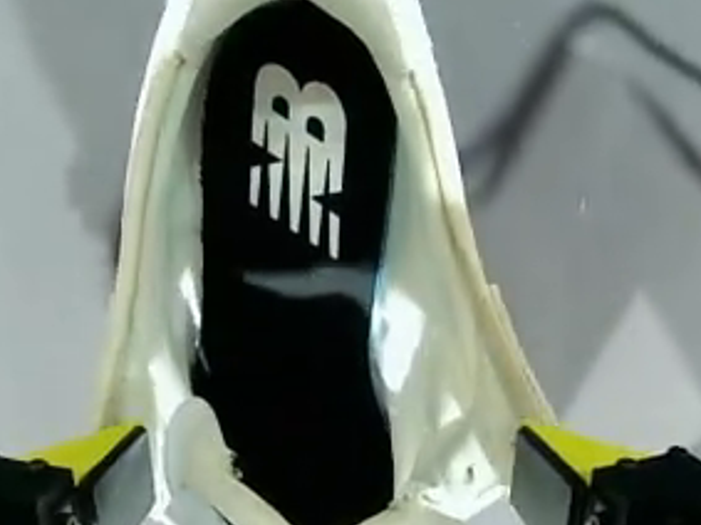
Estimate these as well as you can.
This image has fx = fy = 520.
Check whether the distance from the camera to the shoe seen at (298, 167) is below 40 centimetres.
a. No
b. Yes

b

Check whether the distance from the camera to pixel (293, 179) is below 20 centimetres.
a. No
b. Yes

b

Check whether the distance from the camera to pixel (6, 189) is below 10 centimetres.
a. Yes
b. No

b

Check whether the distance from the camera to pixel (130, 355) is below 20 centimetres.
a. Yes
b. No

a

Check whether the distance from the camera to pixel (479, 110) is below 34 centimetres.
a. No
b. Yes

b

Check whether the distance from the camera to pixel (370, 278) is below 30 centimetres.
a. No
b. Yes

b

